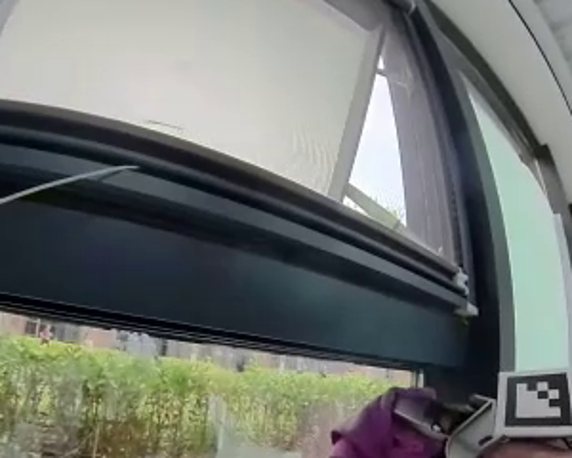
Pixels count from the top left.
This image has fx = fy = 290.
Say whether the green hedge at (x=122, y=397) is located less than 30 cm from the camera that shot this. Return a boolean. true
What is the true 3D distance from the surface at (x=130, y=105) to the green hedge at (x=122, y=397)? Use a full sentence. Measured in 3D, the distance from the surface at (x=130, y=105) to the green hedge at (x=122, y=397) is 0.439 m.
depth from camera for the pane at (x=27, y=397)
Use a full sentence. Relative to the camera, the pane at (x=27, y=397) sits at a depth of 0.168 m.
